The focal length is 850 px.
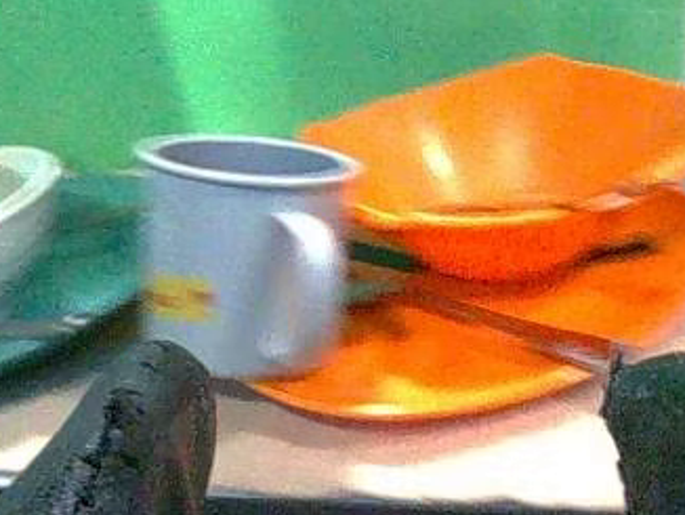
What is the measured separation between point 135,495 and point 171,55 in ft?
1.75

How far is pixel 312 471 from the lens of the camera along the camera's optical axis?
0.30 meters

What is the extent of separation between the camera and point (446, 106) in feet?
1.49

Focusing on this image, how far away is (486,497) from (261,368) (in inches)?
3.70

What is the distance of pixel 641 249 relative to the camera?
0.37 metres

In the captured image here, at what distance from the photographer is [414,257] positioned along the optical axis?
38.5 cm

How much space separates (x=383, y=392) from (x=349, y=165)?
8.9 centimetres

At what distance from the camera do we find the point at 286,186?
0.29m

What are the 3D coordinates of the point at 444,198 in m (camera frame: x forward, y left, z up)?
(0.445, -0.053, 0.030)

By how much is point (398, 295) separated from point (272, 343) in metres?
0.09

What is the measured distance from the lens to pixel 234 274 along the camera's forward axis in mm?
300

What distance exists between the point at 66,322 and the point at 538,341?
0.653ft

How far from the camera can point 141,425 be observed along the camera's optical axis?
0.08m

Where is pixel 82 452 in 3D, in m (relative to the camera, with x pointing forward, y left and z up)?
(0.070, 0.022, -0.016)

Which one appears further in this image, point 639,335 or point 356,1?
point 356,1

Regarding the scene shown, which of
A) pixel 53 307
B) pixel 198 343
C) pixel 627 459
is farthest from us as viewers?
pixel 53 307

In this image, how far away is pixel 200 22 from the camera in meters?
0.56

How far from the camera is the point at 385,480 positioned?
0.29 m

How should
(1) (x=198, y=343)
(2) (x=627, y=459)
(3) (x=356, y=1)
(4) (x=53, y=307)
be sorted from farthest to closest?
1. (3) (x=356, y=1)
2. (4) (x=53, y=307)
3. (1) (x=198, y=343)
4. (2) (x=627, y=459)

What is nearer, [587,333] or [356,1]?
[587,333]

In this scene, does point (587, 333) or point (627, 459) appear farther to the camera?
point (587, 333)

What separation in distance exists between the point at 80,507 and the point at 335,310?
0.25 metres

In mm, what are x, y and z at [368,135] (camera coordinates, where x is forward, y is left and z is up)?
(446, -14, 62)
